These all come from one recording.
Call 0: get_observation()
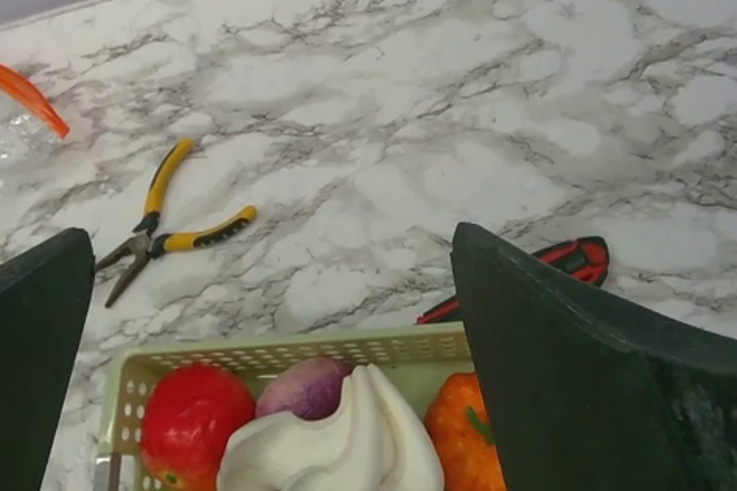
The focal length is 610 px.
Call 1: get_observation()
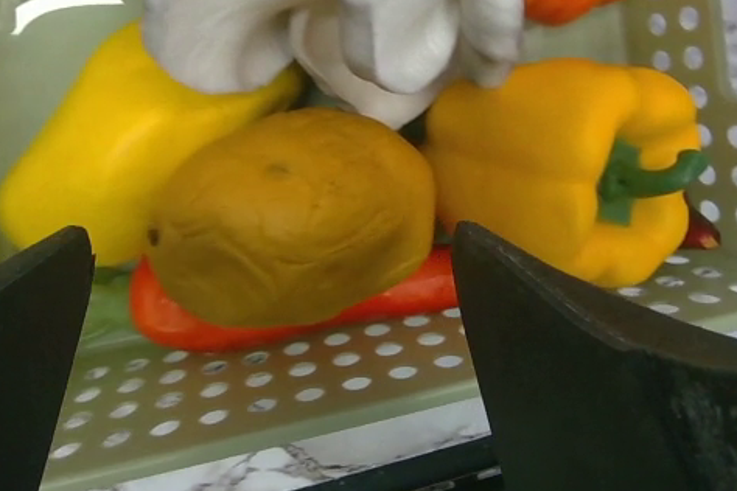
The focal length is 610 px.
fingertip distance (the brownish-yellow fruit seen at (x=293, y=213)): 11 millimeters
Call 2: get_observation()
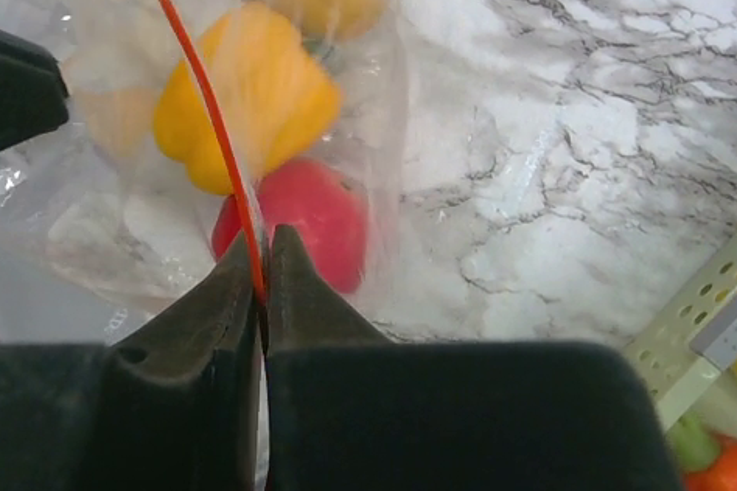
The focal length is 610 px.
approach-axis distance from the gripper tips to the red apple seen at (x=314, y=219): 70 millimeters
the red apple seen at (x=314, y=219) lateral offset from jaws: 15 millimeters right
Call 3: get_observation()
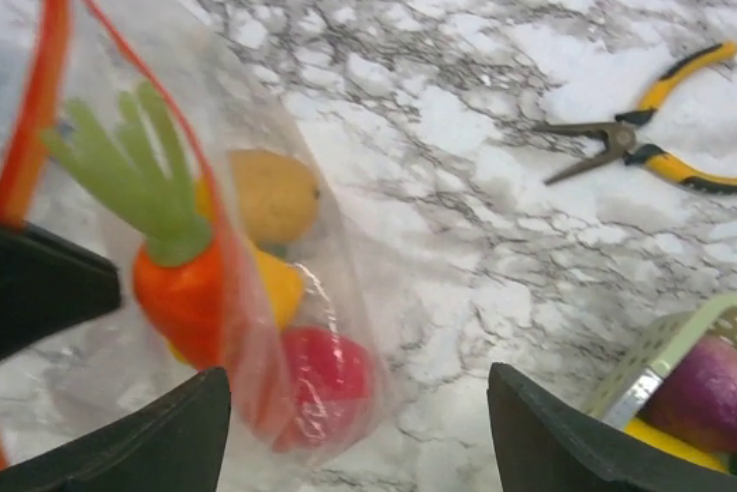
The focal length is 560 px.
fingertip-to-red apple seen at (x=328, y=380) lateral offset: 22 millimeters left
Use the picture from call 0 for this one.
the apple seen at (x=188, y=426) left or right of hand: Left
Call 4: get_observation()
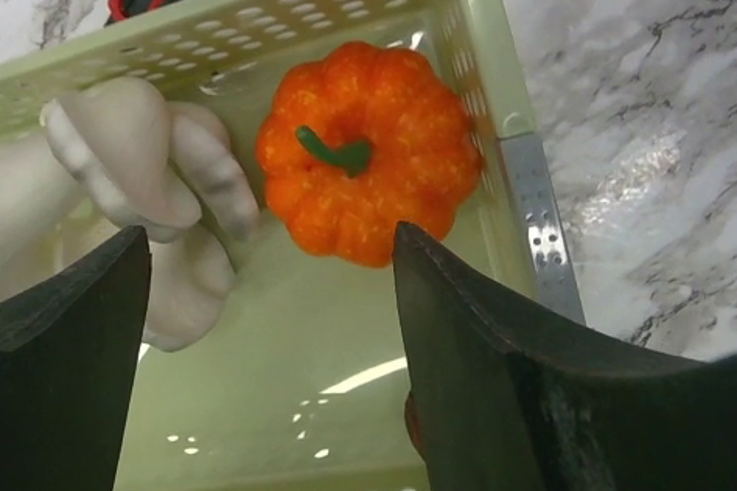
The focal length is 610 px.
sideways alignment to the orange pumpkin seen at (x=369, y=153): 32 millimeters right
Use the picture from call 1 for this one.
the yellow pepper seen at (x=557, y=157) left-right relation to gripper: Right
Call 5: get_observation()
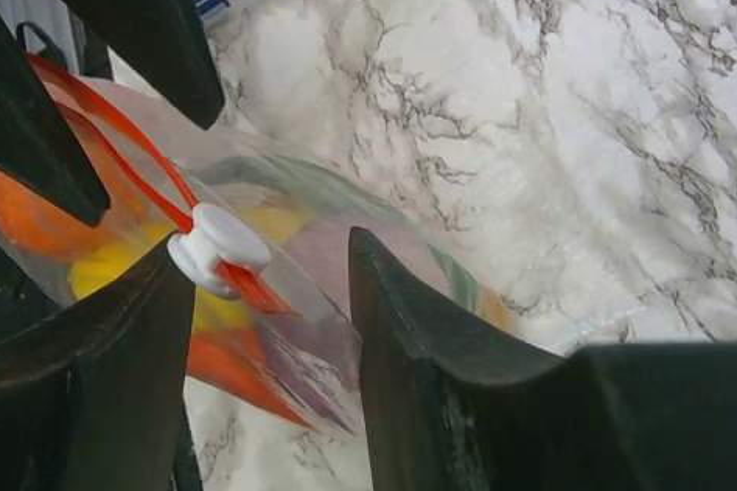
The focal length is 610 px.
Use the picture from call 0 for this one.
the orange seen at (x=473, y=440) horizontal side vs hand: Right
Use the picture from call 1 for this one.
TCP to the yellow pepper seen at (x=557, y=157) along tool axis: 28 millimeters
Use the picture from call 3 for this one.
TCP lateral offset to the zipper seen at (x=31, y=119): 92 millimeters left
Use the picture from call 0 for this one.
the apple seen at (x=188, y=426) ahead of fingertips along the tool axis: 37 millimeters
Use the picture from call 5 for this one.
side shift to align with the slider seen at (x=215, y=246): 8 millimeters left
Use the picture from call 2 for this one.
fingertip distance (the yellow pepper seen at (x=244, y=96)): 133 millimeters
